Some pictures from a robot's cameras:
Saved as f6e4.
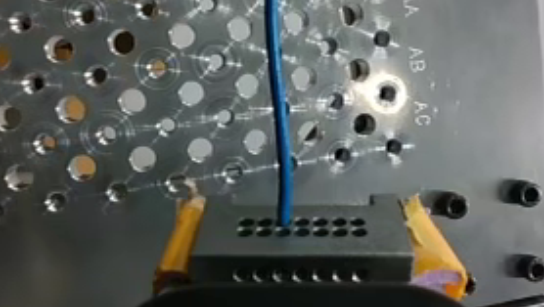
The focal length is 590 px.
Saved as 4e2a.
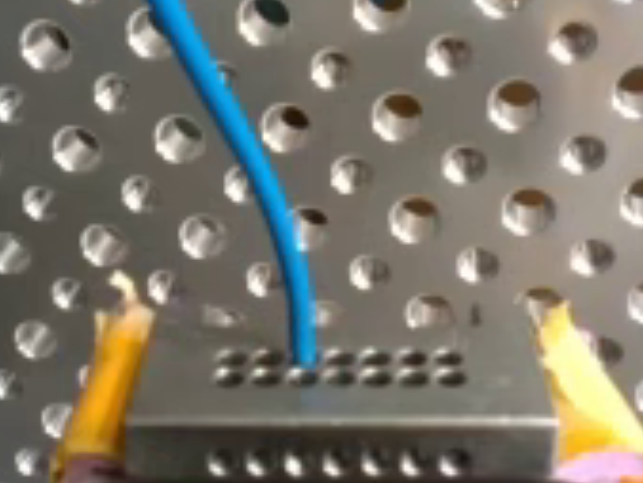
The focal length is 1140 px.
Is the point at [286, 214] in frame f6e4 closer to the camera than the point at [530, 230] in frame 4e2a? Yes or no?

yes

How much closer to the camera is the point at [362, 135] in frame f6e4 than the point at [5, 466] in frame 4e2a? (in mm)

35 mm

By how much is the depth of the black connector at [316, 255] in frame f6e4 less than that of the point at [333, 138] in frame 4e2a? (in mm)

96 mm

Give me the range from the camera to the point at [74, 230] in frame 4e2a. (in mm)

218 mm

